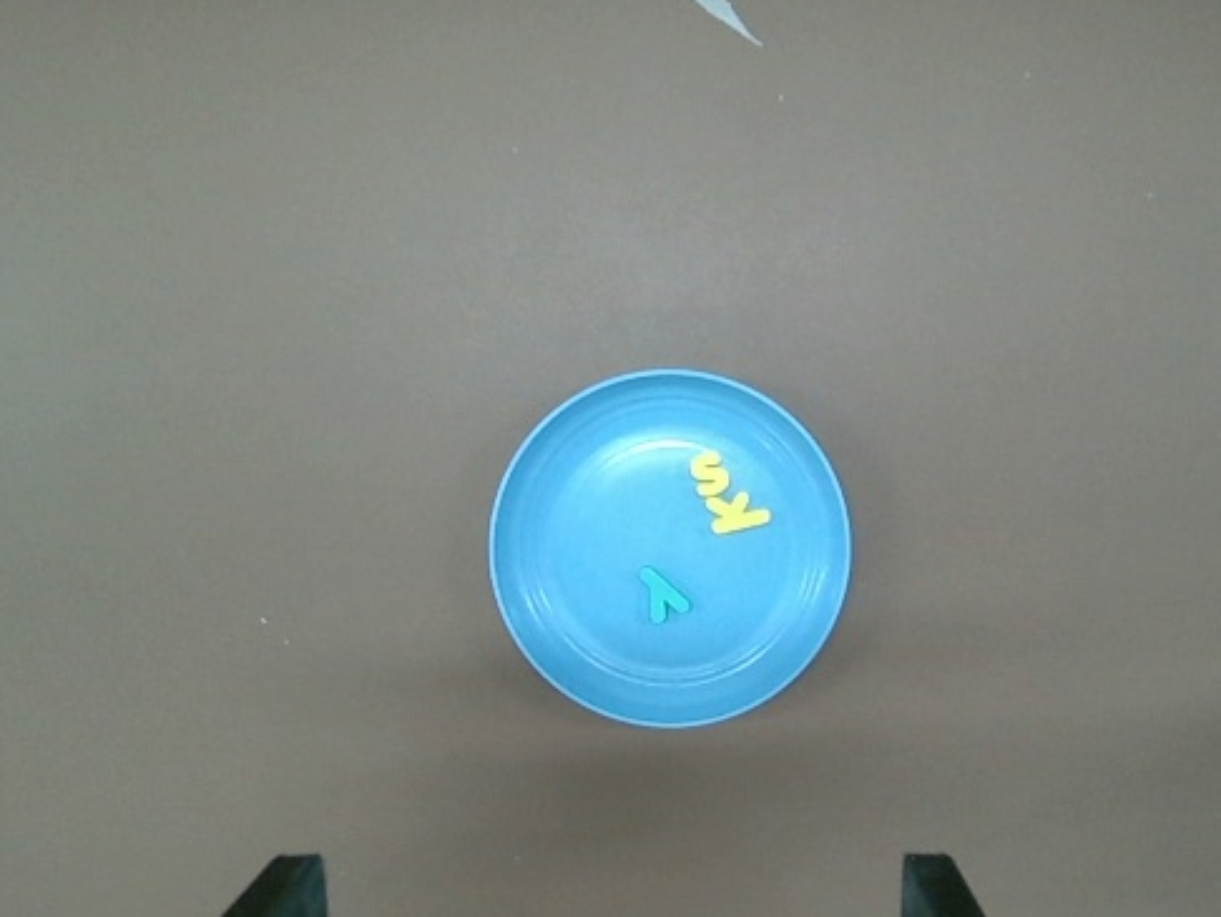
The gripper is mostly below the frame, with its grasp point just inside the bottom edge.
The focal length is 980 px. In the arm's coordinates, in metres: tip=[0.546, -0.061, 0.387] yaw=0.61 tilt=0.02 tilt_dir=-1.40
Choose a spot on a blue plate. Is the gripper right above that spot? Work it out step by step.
Blue plate: at (667, 511)
Going straight down, the gripper lands at: (667, 546)
Offset right in the picture ~ 0.000 m
Offset up in the picture ~ 0.019 m
Picture right, in the arm's axes = (cos(yaw), sin(yaw)) = (cos(0.61), sin(0.61)) = (0.820, 0.573)
Picture up, in the arm's axes = (-sin(yaw), cos(yaw)) = (-0.573, 0.820)
Move = offset right * picture right + offset up * picture up = 0.000 * (0.820, 0.573) + 0.019 * (-0.573, 0.820) = (-0.011, 0.016) m
Goal = tip + move = (0.546, -0.061) + (-0.011, 0.016) = (0.535, -0.045) m
Length of the move = sqrt((-0.011)**2 + 0.016**2) = 0.019 m
Lined up (within 0.02 m)? 0.019 < 0.02, so yes
